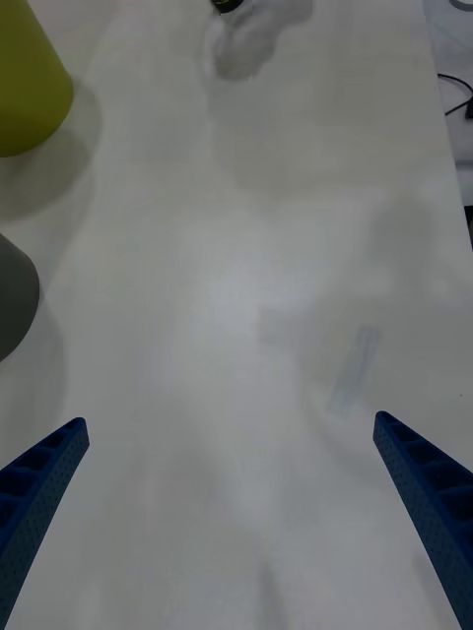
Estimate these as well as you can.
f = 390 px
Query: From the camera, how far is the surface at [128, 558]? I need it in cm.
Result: Roughly 31.9 centimeters.
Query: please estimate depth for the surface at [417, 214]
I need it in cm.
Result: The camera is 36.1 centimeters from the surface at [417, 214].
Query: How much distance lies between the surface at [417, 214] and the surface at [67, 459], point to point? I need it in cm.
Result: Around 35.6 centimeters, point to point.
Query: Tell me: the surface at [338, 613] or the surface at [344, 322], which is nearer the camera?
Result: Looks like the surface at [338, 613].
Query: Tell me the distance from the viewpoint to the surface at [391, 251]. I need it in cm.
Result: The depth is 35.6 centimeters.
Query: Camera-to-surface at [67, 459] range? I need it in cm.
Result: Close to 12.8 centimeters.
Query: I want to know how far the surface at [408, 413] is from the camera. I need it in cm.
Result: About 31.3 centimeters from the camera.
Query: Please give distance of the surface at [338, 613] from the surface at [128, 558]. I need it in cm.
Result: Close to 16.9 centimeters.
